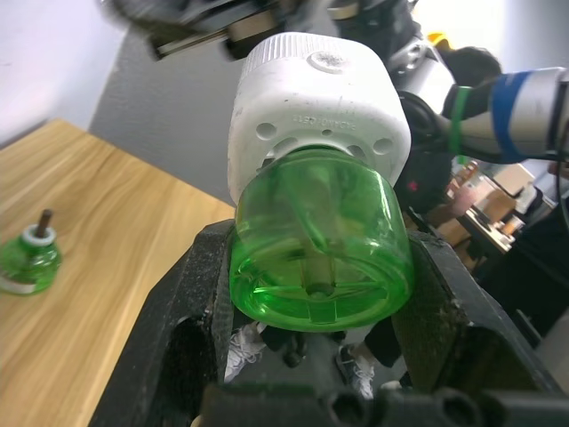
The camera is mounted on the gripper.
The span of the green bottle at (321, 253) from edge to edge is 4.0 centimetres.
The z-distance from the camera to the green bottle at (321, 253) is 7.0 centimetres.
